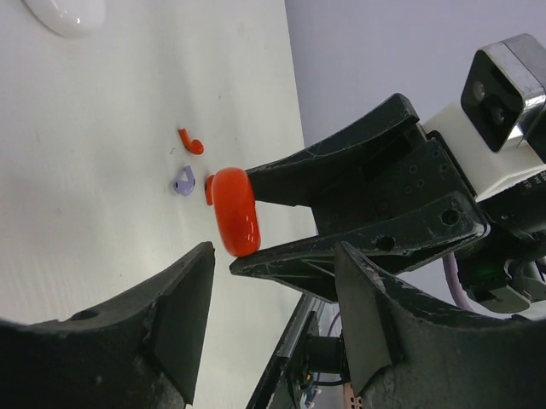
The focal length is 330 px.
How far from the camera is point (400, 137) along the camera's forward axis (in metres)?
0.204

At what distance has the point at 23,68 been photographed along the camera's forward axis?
7.02 inches

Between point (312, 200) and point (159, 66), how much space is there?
0.181 meters

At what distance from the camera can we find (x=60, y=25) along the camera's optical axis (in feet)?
0.625

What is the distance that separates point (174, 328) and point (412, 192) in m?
0.152

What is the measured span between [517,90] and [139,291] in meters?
0.170

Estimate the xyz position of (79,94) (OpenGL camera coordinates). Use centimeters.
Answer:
(-12.7, 7.0, -21.0)

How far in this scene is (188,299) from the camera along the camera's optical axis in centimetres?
10.1

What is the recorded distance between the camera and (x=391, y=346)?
2.99 inches

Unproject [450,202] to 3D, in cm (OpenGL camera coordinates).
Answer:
(8.4, 0.1, -16.1)

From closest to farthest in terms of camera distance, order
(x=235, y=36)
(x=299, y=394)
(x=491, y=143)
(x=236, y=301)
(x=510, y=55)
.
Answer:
(x=510, y=55) → (x=491, y=143) → (x=236, y=301) → (x=235, y=36) → (x=299, y=394)

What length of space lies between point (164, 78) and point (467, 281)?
12.18 inches

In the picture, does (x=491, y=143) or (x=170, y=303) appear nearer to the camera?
(x=170, y=303)

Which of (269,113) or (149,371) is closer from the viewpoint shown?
(149,371)

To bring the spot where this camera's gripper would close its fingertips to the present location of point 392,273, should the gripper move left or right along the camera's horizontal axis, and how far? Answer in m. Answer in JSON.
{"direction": "right", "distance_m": 0.065}

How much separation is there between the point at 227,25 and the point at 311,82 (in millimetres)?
399

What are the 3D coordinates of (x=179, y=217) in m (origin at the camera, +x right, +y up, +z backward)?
(-0.089, -0.013, -0.300)

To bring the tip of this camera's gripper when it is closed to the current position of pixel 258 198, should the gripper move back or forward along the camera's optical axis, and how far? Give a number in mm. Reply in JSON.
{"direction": "forward", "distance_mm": 71}

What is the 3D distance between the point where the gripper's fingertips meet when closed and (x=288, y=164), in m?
0.066

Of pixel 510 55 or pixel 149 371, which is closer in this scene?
pixel 149 371

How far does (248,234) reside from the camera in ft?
0.535

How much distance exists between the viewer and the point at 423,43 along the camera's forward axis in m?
0.705

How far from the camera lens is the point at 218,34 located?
0.405 metres

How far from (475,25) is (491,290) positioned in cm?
64.2

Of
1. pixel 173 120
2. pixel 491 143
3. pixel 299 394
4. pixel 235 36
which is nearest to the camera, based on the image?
pixel 491 143

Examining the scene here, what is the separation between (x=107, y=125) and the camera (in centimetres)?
23.0

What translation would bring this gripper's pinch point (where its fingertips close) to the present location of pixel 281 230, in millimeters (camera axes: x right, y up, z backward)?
(8, -26, -422)
